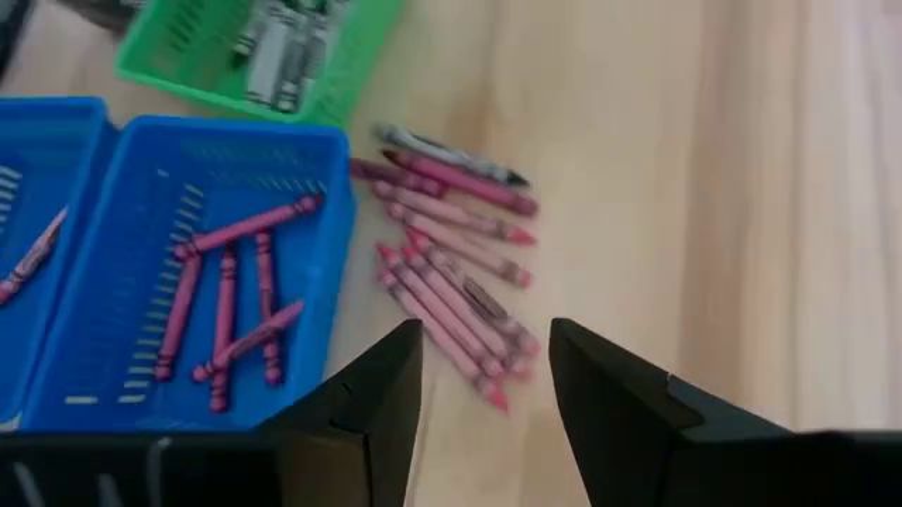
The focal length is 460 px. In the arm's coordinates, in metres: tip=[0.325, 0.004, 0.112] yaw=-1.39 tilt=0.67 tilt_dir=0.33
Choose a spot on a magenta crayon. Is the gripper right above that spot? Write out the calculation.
Magenta crayon: pixel (486, 386)
Spot straight below the gripper: (497, 366)
Error right in the image ≈ -0.005 m
Error up in the image ≈ -0.009 m
Image right, in the arm's axes = (cos(yaw), sin(yaw)) = (cos(-1.39), sin(-1.39)) = (0.180, -0.984)
Image up, in the arm's axes = (-sin(yaw), cos(yaw)) = (0.984, 0.180)
Move = error right × image right + error up × image up = -0.005 × (0.180, -0.984) + (-0.009) × (0.984, 0.180) = (-0.010, 0.003) m
Target = tip + move = (0.325, 0.004) + (-0.010, 0.003) = (0.315, 0.007) m
Length of the move = √((-0.010)² + 0.003²) = 0.010 m
Lined up (within 0.02 m)? 0.010 < 0.02, so yes
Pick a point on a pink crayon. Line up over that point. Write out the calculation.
Pink crayon: pixel (437, 209)
Spot straight below the gripper: (497, 366)
Error right in the image ≈ -0.029 m
Error up in the image ≈ 0.081 m
Image right, in the arm's axes = (cos(yaw), sin(yaw)) = (cos(-1.39), sin(-1.39)) = (0.180, -0.984)
Image up, in the arm's axes = (-sin(yaw), cos(yaw)) = (0.984, 0.180)
Move = error right × image right + error up × image up = -0.029 × (0.180, -0.984) + 0.081 × (0.984, 0.180) = (0.074, 0.043) m
Target = tip + move = (0.325, 0.004) + (0.074, 0.043) = (0.399, 0.047) m
Length of the move = √(0.074² + 0.043²) = 0.086 m
Lined up before the move (within 0.02 m)? 0.086 ≥ 0.02, so no
